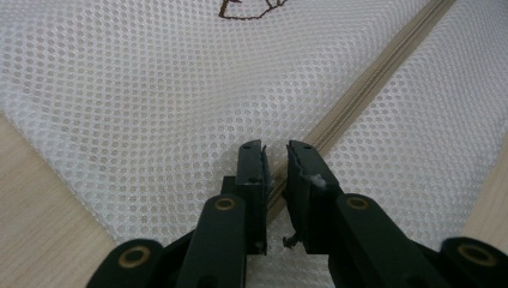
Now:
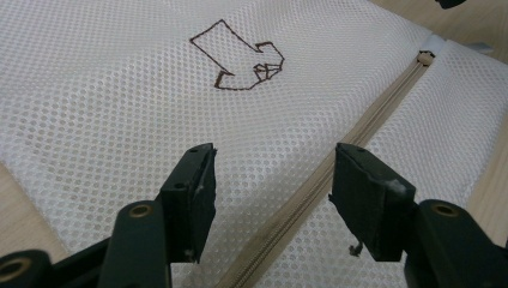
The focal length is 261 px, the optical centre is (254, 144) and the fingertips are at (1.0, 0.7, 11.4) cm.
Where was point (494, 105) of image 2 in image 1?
out of view
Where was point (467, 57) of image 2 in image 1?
out of view
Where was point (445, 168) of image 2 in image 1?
[480, 101]
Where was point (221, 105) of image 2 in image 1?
[227, 36]
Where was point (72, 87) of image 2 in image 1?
[56, 17]
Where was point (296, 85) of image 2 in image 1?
[313, 12]
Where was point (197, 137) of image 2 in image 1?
[203, 74]
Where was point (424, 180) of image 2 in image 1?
[456, 115]
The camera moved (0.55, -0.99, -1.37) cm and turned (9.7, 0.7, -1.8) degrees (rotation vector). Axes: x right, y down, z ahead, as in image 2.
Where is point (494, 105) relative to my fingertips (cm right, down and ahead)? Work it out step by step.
Match in image 1: out of view, so can't triangulate
Depth ~ 19.2 cm
Right of the camera ~ 17.9 cm
Down from the camera ~ -2.9 cm
From the fingertips = (right, down, depth) - fingertips = (17.9, -2.9, 19.2) - (1.0, 0.7, 11.4) = (16.9, -3.6, 7.8) cm
Is that point where the fingertips would close? no
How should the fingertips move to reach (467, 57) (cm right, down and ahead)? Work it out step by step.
Match in image 1: out of view, so can't triangulate
Depth ~ 21.1 cm
Right of the camera ~ 17.5 cm
Down from the camera ~ -7.1 cm
From the fingertips = (right, down, depth) - fingertips = (17.5, -7.1, 21.1) - (1.0, 0.7, 11.4) = (16.5, -7.8, 9.7) cm
Is that point where the fingertips would close? no
